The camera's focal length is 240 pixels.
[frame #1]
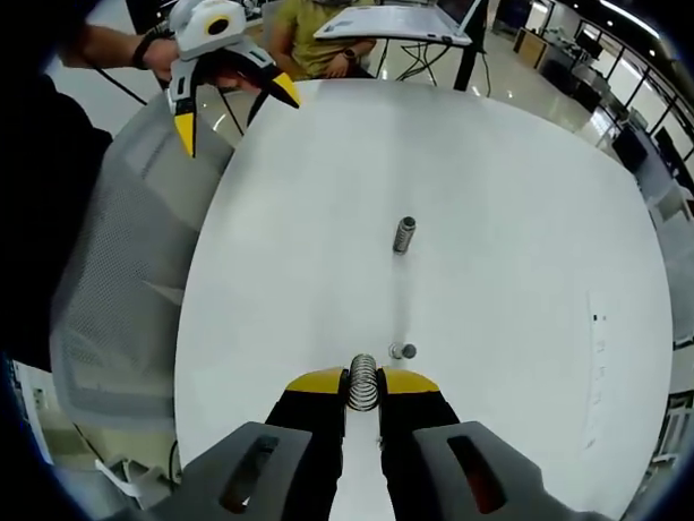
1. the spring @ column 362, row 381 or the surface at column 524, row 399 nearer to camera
spring @ column 362, row 381
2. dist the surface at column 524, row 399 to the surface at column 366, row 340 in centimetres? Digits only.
20.5
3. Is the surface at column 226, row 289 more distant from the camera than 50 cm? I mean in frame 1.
no
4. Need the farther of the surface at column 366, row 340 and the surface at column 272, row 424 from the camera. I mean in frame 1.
surface at column 366, row 340
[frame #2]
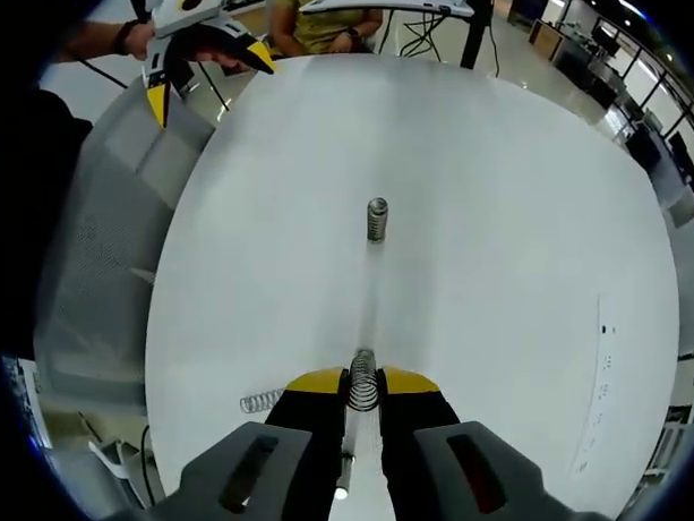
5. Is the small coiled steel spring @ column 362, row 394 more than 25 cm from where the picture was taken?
no
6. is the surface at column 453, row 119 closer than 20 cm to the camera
no
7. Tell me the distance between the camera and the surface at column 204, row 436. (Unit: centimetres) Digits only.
16.9
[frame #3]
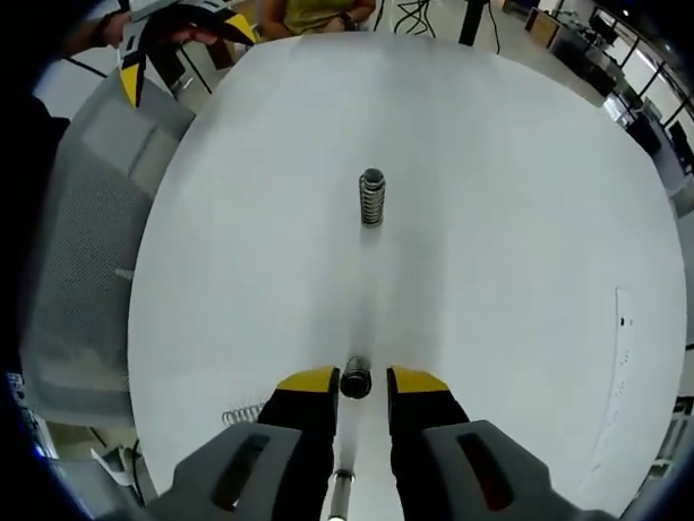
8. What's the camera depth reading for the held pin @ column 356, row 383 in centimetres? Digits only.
10.2
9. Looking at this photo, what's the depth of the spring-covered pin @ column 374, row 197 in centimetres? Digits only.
13.9
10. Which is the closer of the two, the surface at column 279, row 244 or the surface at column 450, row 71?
surface at column 279, row 244
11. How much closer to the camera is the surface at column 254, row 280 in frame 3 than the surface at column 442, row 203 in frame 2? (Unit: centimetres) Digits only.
5.0
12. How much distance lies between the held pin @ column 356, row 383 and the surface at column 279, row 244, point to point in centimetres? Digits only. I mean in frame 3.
12.2
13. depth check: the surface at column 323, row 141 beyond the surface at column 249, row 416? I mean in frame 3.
yes
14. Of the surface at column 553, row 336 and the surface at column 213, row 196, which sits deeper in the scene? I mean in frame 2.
surface at column 213, row 196
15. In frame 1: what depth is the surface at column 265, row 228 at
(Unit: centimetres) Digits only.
27.7
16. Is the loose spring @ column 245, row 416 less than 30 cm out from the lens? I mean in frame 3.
yes
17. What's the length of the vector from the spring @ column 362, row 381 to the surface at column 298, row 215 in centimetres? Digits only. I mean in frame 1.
21.7
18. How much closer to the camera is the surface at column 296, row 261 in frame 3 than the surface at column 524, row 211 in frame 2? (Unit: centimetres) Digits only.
4.2
